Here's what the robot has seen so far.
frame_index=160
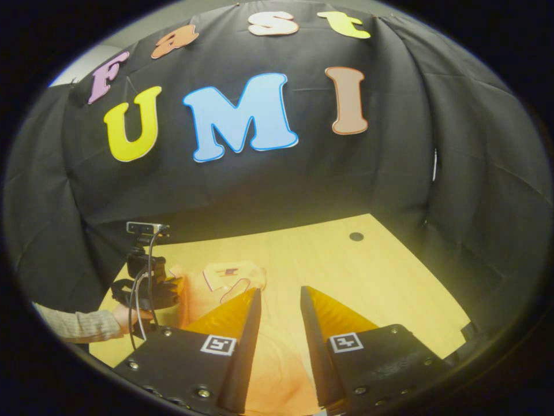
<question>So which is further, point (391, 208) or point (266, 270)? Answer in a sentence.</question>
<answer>Point (391, 208) is farther.</answer>
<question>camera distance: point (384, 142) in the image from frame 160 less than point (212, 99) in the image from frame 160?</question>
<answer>No</answer>
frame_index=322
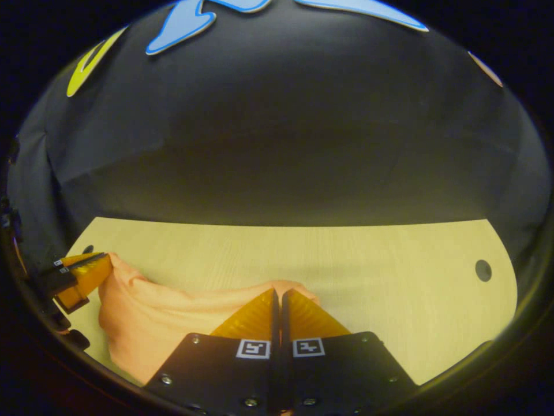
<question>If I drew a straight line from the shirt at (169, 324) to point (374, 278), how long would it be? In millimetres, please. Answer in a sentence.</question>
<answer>It's about 308mm.</answer>
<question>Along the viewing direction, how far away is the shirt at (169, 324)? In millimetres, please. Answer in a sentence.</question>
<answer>I'd estimate 179mm.</answer>
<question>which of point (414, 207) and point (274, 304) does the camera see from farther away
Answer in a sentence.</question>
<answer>Point (414, 207) is the farther one.</answer>
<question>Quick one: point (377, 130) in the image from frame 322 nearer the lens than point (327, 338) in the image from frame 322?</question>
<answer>No</answer>
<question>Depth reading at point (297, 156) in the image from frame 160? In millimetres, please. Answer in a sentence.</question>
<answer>That's 707mm.</answer>
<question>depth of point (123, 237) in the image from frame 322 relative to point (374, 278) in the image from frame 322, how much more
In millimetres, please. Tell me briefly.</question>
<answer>Close to 146mm.</answer>
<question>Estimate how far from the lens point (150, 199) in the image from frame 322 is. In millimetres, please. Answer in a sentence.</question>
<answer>It's 379mm away.</answer>
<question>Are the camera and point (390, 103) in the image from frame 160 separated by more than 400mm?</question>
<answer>Yes</answer>
